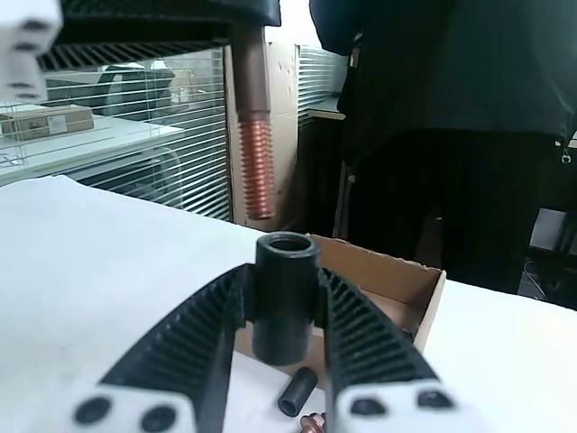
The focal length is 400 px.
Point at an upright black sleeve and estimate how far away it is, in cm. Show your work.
Location: (286, 311)
Endpoints: (278, 366), (291, 232)
Span in the image = √((291 - 278)² + (366 - 232)²) = 135 px
True span ≈ 4.5 cm
Distance from the camera = focal length · true span / span in the image = 400 · 4.5 / 135 = 13.3 cm
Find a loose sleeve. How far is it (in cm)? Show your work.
Location: (297, 392)
Endpoints: (284, 413), (311, 369)
Span in the image = √((311 - 284)² + (413 - 369)²) = 52 px
True span ≈ 3.8 cm
Distance from the camera = focal length · true span / span in the image = 400 · 3.8 / 52 = 29.2 cm
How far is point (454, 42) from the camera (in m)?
0.685
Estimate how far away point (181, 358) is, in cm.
9.1
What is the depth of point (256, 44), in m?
0.111
